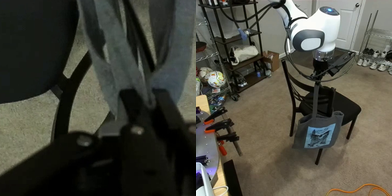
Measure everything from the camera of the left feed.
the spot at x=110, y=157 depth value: 124 mm.
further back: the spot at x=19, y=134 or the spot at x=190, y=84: The spot at x=19, y=134.
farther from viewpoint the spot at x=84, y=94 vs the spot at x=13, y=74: The spot at x=84, y=94.
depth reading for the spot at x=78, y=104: 1255 mm.
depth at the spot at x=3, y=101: 709 mm.
